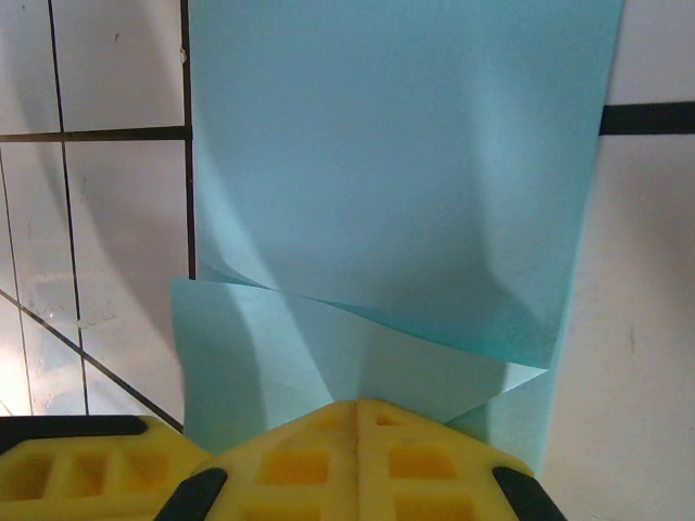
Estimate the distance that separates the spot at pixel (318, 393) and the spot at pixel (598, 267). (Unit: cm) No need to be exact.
around 7 centimetres

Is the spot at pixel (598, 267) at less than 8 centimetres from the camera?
yes

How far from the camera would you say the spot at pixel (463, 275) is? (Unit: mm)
around 75 millimetres

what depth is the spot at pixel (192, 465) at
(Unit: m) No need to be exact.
around 0.10 metres

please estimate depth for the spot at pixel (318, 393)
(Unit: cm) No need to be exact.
around 10 centimetres

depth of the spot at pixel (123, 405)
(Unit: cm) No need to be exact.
around 18 centimetres

